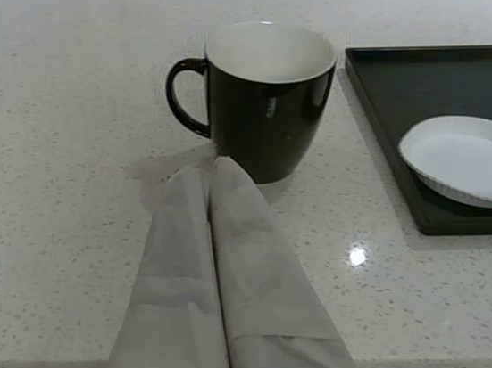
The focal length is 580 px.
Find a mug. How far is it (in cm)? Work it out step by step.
Position in the image: (264, 66)
Edge pixels: (214, 143), (299, 27)
Apparent size = √((299 - 214)² + (143 - 27)²) = 144 px
Real size ≈ 11.1 cm
Distance from the camera = focal length · real size / apparent size = 580 · 11.1 / 144 = 44.7 cm
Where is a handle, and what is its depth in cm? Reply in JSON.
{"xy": [170, 86], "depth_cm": 44.5}
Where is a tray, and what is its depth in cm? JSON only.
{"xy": [415, 84], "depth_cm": 55.2}
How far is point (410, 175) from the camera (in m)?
0.44
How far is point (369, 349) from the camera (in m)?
0.35
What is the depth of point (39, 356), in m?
0.35
